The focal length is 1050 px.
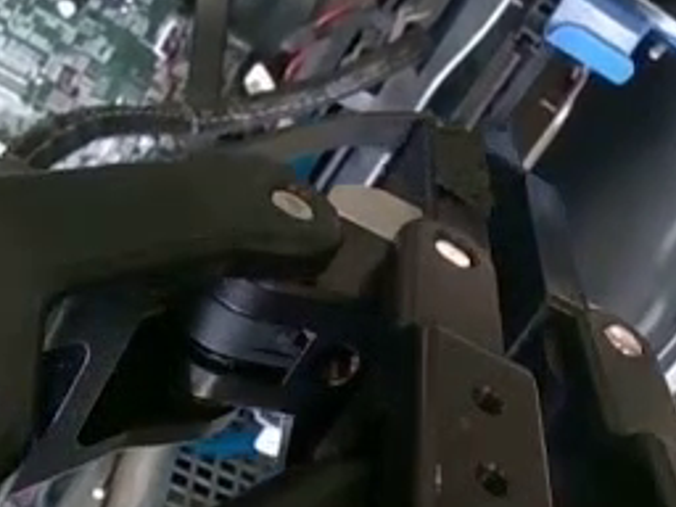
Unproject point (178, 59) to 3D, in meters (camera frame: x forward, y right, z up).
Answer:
(0.324, -0.048, 0.059)

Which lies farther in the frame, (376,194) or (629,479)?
(376,194)

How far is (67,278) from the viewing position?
0.086 metres

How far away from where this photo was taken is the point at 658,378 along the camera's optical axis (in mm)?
119

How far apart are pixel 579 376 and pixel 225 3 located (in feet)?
0.472

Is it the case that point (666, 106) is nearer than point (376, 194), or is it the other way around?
point (376, 194)

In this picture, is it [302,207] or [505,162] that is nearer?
[302,207]

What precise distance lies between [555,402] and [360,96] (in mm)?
124

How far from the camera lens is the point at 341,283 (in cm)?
11.0

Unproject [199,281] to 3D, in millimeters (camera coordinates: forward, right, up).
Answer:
(100, -13, -3)

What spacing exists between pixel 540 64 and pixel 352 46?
0.241 ft

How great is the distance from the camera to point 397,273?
10.8 centimetres

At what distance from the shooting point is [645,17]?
181mm

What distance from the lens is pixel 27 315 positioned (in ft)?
0.263

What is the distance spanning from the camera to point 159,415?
0.107 metres

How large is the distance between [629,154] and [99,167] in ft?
0.627

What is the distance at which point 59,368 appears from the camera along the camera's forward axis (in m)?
0.095

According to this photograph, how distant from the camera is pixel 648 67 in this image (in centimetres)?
27.5

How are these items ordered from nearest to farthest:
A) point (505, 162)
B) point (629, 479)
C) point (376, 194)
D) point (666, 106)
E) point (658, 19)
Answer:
point (629, 479)
point (376, 194)
point (505, 162)
point (658, 19)
point (666, 106)

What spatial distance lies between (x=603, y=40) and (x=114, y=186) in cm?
10.3

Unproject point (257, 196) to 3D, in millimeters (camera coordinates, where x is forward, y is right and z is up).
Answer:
(110, -8, 6)

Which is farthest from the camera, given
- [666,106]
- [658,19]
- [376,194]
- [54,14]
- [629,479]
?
[54,14]

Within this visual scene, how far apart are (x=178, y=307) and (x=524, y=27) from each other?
0.104 meters
